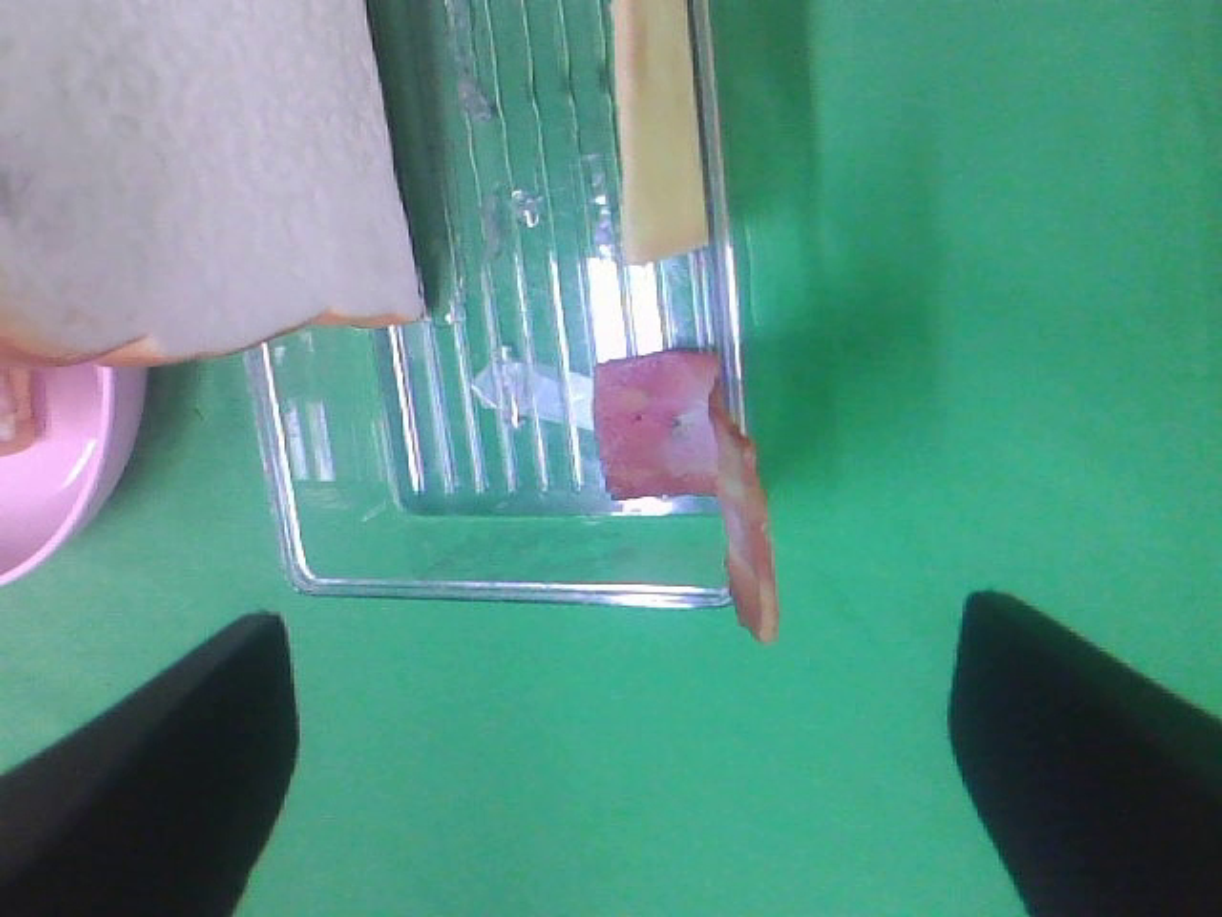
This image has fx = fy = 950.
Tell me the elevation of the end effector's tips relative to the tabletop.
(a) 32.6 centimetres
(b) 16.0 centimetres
b
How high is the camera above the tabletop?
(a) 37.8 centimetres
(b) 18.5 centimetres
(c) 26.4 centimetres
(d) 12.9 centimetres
c
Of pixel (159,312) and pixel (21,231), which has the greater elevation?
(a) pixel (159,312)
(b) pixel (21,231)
b
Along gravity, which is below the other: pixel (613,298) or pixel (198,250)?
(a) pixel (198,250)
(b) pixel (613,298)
b
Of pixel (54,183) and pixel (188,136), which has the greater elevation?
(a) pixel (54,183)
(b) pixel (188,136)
a
